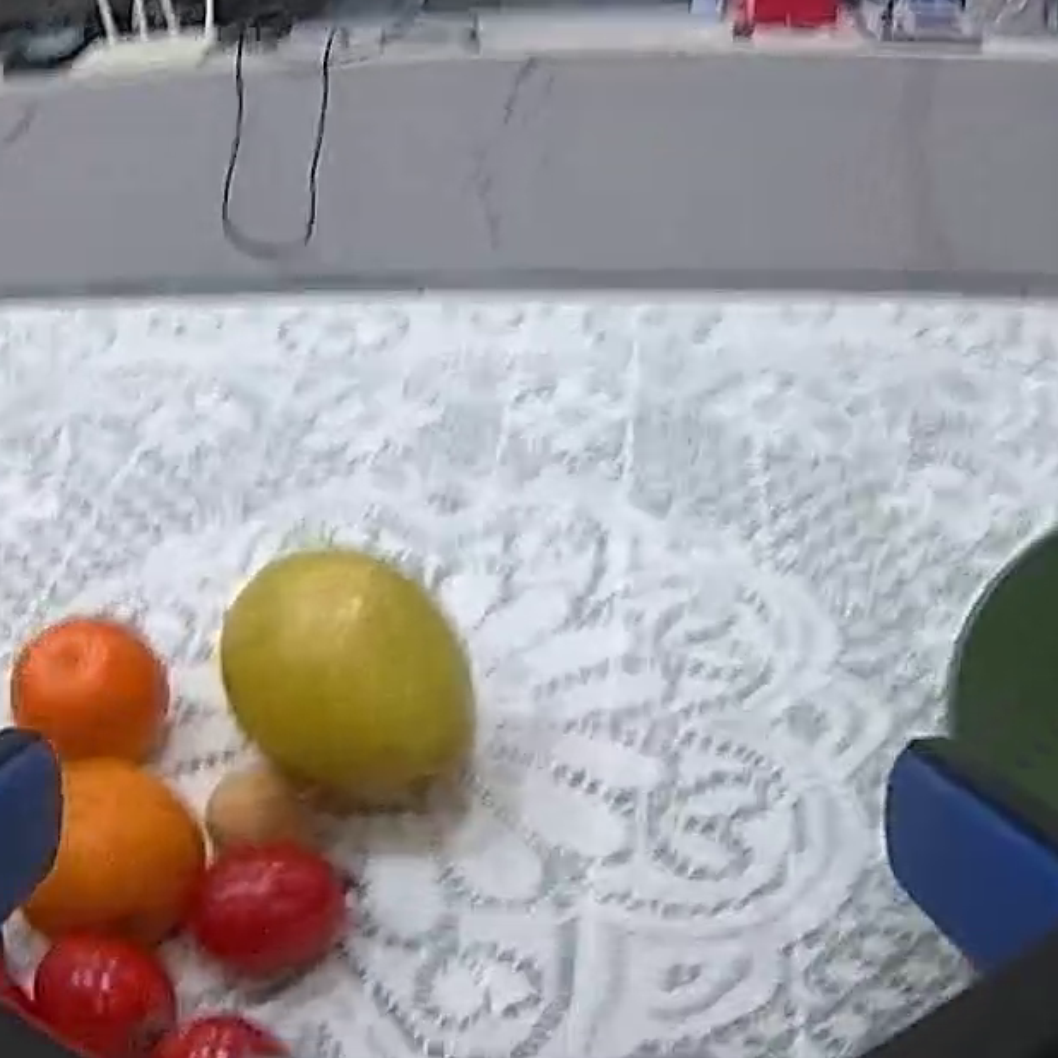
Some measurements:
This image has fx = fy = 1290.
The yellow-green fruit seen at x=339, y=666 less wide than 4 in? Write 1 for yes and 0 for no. 1
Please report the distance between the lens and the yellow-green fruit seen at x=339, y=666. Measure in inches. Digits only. 11.6
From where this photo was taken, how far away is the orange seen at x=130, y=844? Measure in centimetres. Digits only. 26.9
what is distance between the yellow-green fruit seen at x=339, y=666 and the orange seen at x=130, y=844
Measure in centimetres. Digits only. 6.4
